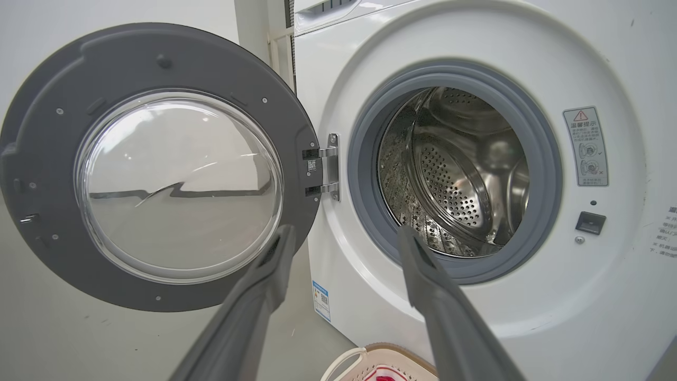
### camera to point column 563, row 251 distance pls
Approximately 297 mm

### Less than 200 mm between the lens and point column 248, row 102? Answer yes or no.
No

### From where this photo was taken, how far away is point column 539, row 54?
Approximately 262 mm

### Measure the straight-line distance from point column 470, row 289 to point column 539, row 54.
Approximately 317 mm

